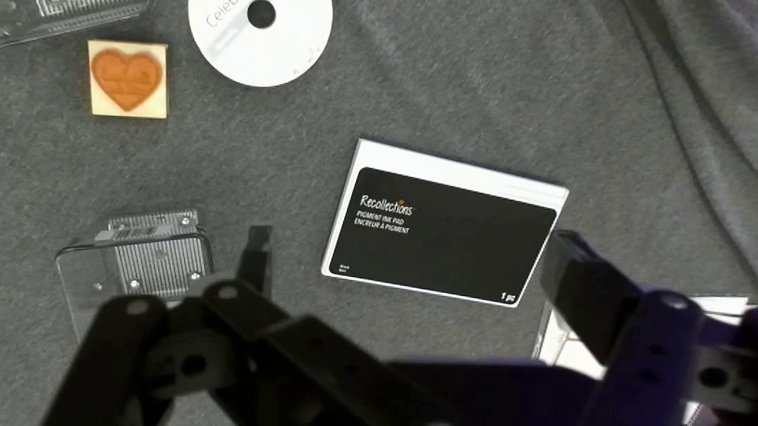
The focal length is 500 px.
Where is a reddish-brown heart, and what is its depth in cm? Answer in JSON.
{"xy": [127, 75], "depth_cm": 35.0}
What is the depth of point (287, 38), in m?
0.358
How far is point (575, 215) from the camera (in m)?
0.471
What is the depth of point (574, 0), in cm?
39.8
